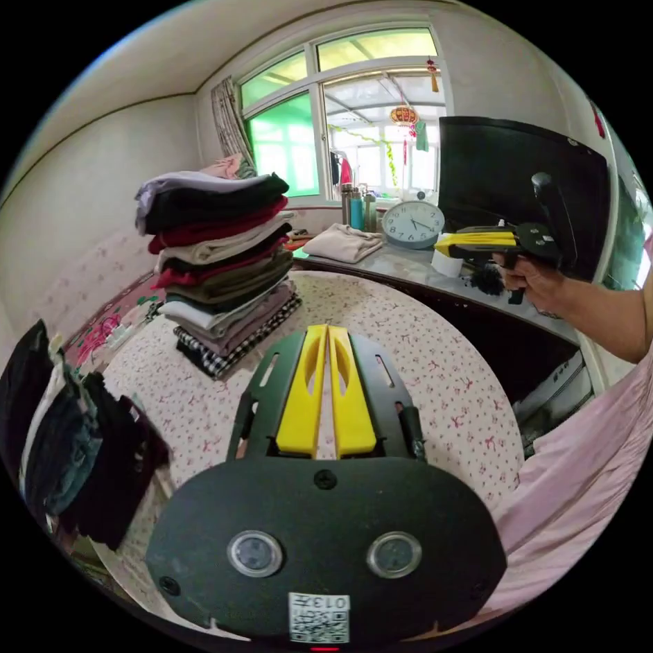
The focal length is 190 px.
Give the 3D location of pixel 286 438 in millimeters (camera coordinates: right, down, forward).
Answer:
(-14, 40, 62)

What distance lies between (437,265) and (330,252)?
0.494 metres

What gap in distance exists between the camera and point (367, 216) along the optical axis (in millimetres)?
1143

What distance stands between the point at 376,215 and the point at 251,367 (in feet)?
3.918

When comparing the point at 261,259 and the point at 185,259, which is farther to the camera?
the point at 261,259

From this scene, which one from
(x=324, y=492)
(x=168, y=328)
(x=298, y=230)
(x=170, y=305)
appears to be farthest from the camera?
(x=298, y=230)

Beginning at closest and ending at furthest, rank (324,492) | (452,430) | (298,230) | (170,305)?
1. (324,492)
2. (452,430)
3. (170,305)
4. (298,230)

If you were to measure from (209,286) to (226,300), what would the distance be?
58mm

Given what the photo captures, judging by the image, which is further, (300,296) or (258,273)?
(300,296)

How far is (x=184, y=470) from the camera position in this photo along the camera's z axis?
0.277 metres

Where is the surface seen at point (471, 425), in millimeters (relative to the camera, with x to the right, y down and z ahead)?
(295, 200, 301)

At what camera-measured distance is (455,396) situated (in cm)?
35.9

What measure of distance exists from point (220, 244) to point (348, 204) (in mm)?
1067

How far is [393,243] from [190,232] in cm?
95.8

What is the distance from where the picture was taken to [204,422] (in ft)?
1.213

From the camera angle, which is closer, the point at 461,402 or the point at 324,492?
the point at 324,492

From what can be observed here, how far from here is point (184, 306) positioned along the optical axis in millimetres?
441

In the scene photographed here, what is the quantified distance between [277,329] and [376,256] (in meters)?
0.591

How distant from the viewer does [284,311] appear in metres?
0.631

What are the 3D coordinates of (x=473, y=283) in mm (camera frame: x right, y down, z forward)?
(584, -175, 638)

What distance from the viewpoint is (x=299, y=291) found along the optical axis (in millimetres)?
759

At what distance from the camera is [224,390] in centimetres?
43.6

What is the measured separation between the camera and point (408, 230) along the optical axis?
931 mm
